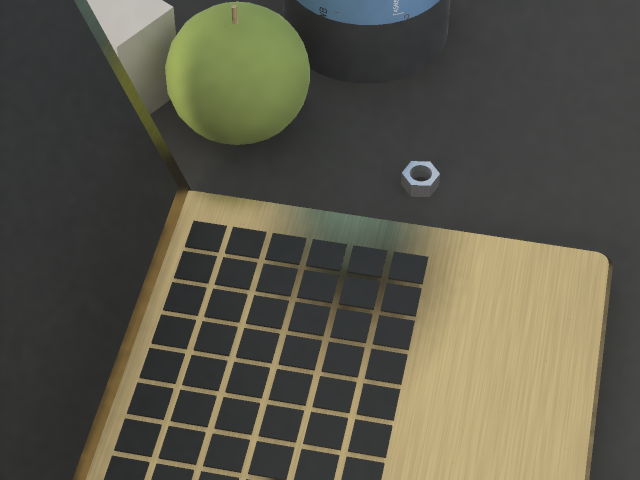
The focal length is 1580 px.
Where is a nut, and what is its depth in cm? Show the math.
Pixel: (423, 172)
Edge pixels: (401, 179), (439, 179)
Size in pixels = 439 − 401 = 38 px
Physical size ≈ 1.8 cm
Distance from the camera = focal length × physical size / size in pixels = 1580 × 1.8 / 38 = 74.8 cm
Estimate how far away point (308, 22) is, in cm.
80.4
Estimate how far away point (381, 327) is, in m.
0.698
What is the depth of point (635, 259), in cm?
74.1
